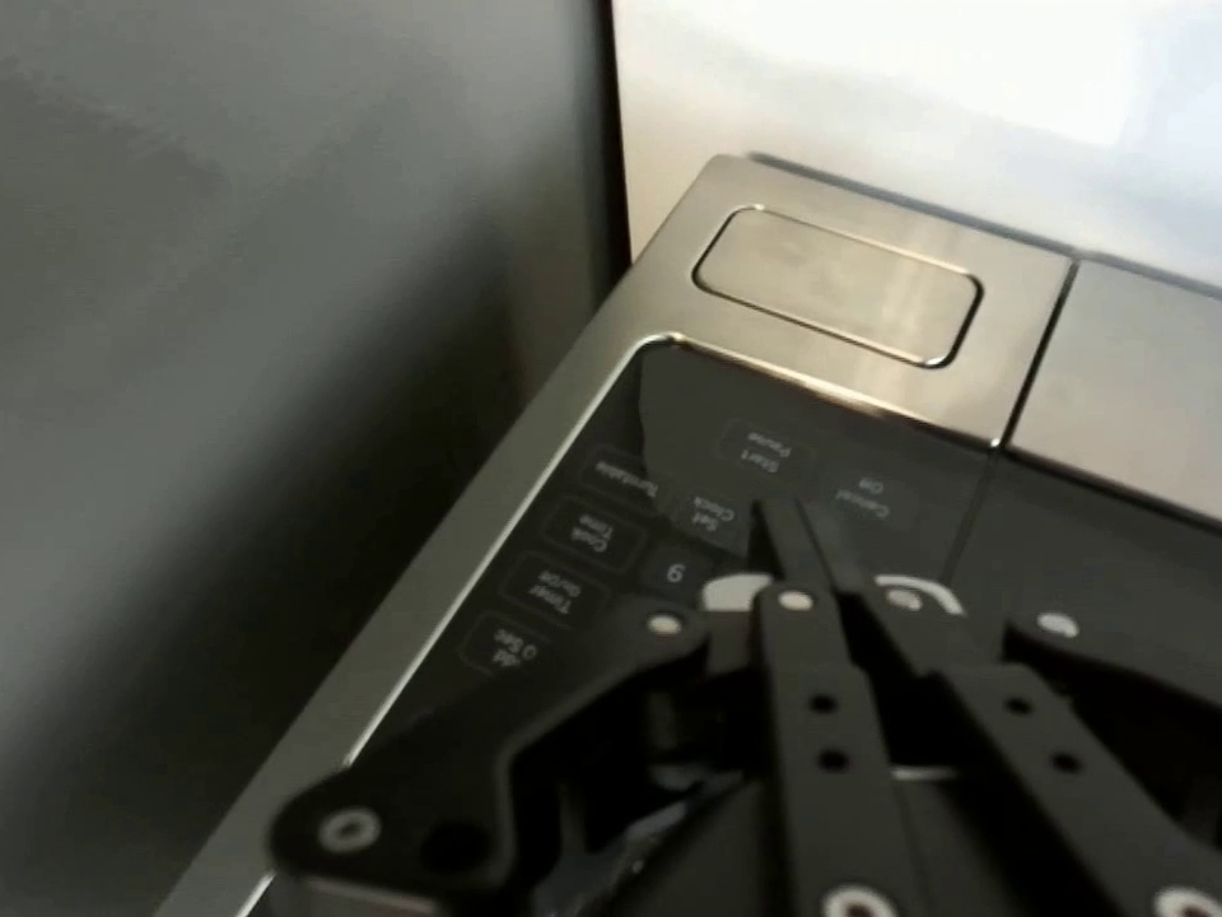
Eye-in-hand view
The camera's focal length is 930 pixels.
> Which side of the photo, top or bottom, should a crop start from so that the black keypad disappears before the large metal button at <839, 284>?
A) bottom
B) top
A
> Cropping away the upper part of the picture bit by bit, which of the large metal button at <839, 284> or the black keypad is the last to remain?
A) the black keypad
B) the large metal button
A
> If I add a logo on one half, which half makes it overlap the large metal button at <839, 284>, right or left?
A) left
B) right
B
